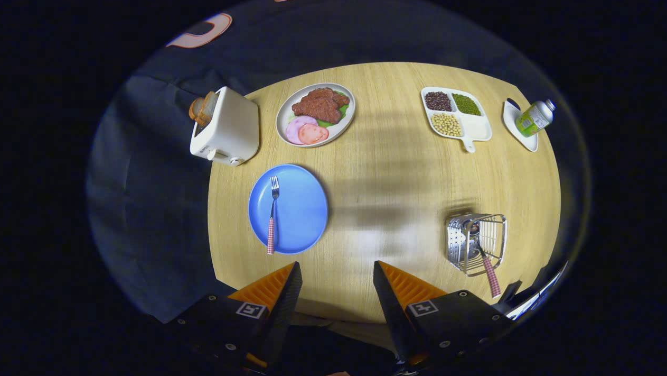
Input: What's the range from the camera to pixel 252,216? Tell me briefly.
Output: Looks like 0.381m.
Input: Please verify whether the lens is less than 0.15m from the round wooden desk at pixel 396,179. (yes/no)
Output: no
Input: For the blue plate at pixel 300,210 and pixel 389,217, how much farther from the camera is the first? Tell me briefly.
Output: The blue plate at pixel 300,210 is farther by 0.053m.
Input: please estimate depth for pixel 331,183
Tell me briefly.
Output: I'd say 0.352m.
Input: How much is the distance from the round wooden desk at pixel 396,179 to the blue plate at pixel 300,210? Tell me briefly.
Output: approx 0.207m
